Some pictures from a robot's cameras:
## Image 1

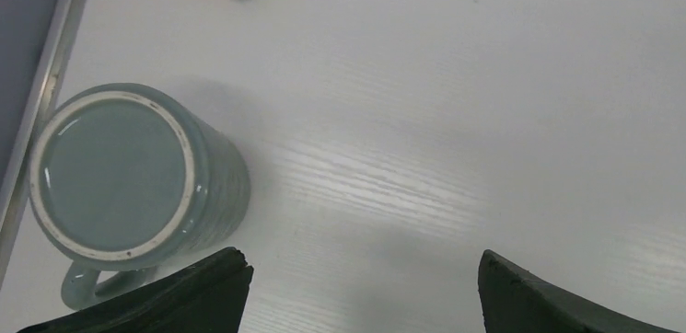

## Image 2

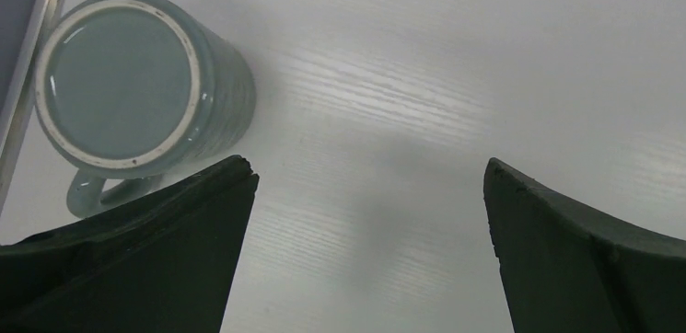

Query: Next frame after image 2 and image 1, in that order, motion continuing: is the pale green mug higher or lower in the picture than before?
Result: lower
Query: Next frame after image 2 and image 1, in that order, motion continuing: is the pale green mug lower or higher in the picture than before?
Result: lower
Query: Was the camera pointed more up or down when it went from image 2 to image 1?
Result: up
